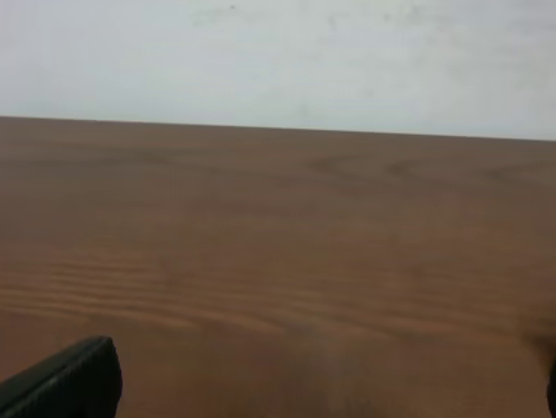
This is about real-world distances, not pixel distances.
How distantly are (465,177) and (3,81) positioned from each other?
59.4 centimetres

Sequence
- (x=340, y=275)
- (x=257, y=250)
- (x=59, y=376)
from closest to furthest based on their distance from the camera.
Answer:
1. (x=59, y=376)
2. (x=340, y=275)
3. (x=257, y=250)

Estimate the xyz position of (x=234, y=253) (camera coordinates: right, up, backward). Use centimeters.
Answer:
(-3.4, -3.6, -39.4)

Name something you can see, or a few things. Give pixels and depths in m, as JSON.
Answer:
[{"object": "white wall", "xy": [328, 22], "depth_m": 0.533}]

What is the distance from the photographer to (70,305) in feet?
1.158

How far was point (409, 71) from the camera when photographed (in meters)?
0.550

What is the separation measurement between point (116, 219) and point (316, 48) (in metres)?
0.298

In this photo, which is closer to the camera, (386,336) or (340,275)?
(386,336)

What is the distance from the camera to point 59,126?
635 mm

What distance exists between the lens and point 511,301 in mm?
332

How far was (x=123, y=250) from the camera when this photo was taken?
0.404 m

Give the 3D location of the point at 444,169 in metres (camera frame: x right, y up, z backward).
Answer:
(0.184, 0.043, -0.502)

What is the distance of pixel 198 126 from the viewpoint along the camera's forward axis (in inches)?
24.40

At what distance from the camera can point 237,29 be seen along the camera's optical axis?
0.555 meters

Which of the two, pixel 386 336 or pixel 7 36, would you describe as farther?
pixel 7 36

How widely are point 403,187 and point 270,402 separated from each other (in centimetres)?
27.4

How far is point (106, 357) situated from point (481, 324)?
0.286m

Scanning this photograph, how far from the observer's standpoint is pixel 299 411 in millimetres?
271
